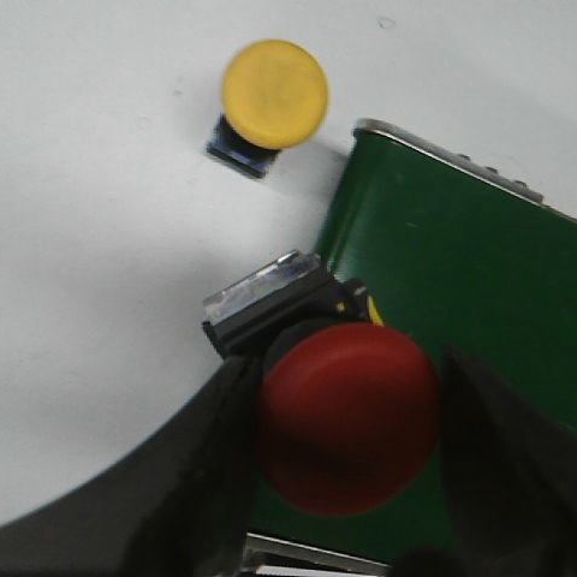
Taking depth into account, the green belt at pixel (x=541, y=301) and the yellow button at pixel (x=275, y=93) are 5.3in apart.
